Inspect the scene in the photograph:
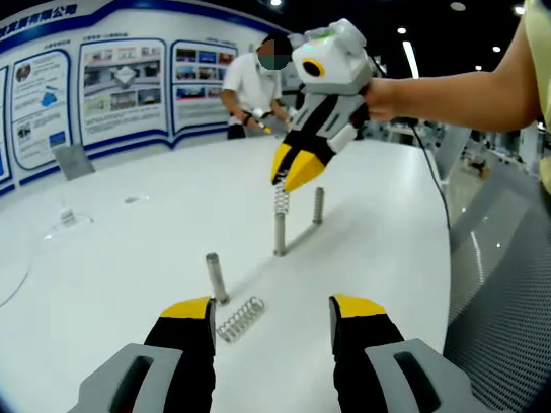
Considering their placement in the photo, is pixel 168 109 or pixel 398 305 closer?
pixel 398 305

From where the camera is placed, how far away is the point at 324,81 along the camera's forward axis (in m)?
0.203

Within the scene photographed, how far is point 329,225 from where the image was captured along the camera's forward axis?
13.35 inches

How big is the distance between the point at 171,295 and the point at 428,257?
0.336 m

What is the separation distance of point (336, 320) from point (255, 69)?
1.474m

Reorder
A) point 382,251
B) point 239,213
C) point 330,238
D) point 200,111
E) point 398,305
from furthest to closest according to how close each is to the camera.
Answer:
point 200,111 → point 239,213 → point 330,238 → point 382,251 → point 398,305

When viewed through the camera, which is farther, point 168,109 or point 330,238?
point 168,109

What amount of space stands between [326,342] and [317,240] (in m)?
0.162

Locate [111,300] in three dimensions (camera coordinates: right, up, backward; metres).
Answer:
(-0.183, -0.109, -0.174)

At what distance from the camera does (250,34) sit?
226.4cm

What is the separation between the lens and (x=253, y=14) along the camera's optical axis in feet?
7.020

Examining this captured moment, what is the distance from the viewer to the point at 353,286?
0.215m

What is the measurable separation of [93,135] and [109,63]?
0.709 metres

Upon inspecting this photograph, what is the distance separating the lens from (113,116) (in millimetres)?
1461

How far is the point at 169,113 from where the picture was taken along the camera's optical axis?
1.922 metres

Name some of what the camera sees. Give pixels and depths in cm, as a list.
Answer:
- loose spring (240,319): 17.3 cm
- bare pin (216,278): 18.0 cm

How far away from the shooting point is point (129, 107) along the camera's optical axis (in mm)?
1550

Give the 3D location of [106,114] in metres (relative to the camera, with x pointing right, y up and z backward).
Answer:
(-1.557, 0.836, -1.396)
